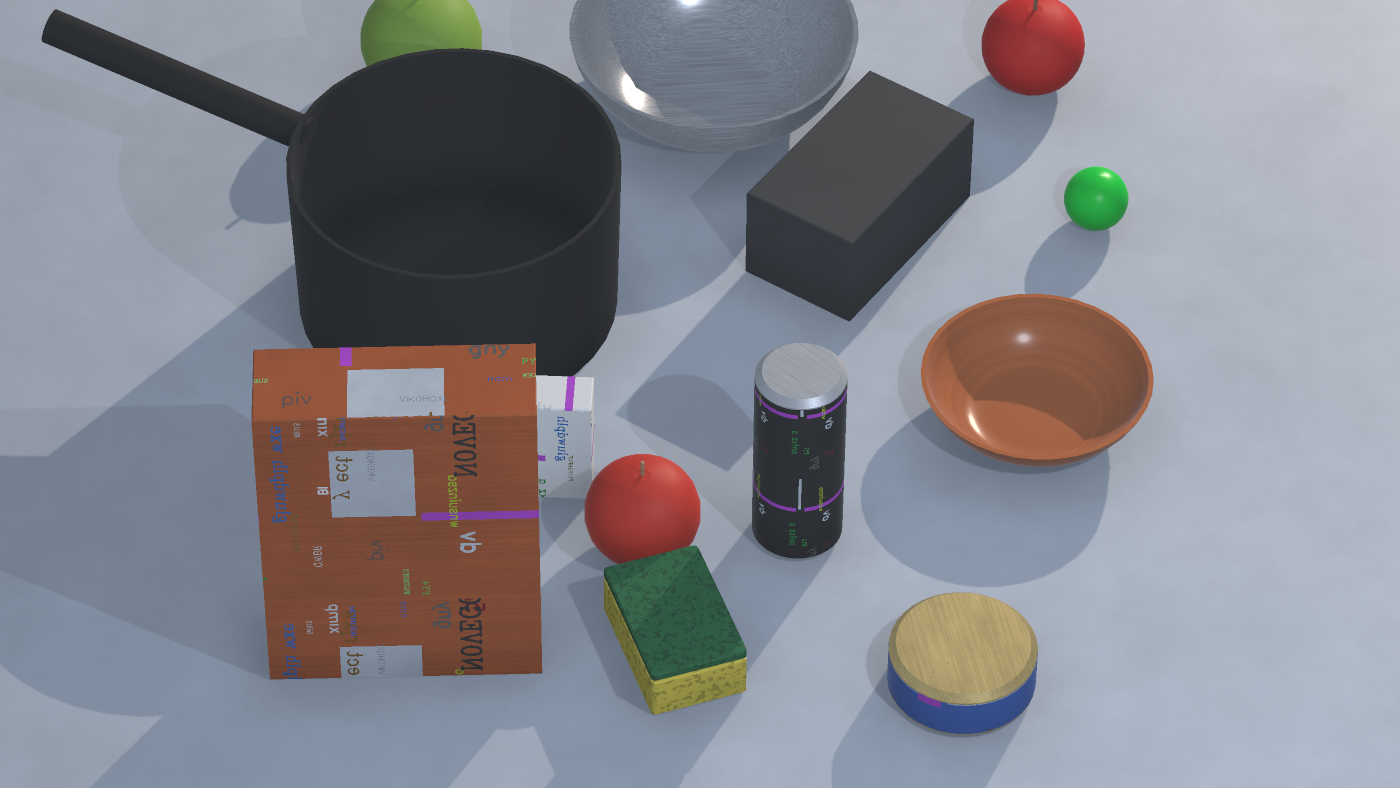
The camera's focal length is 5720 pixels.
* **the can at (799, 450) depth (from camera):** 10.7 ft
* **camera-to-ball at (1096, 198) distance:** 11.5 ft
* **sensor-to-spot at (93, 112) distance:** 11.8 ft
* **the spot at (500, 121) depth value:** 11.5 ft
